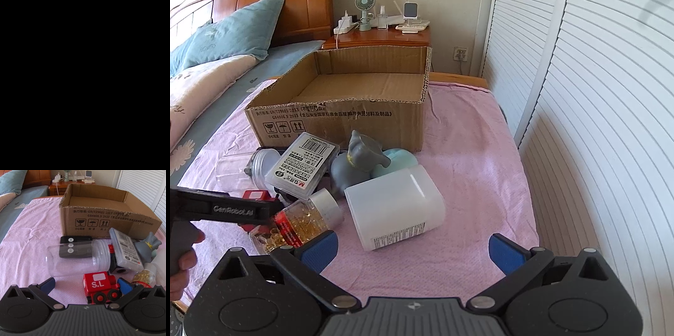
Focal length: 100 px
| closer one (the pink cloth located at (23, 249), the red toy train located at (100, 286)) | red toy train |
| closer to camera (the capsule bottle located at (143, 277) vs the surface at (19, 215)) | capsule bottle located at (143, 277) |
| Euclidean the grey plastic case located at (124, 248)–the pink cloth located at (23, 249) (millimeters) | 205 |
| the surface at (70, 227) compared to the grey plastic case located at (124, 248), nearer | grey plastic case located at (124, 248) |
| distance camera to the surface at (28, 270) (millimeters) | 157 |
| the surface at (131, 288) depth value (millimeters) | 92 |
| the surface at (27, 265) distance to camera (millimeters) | 163 |
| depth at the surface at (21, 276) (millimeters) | 147 |
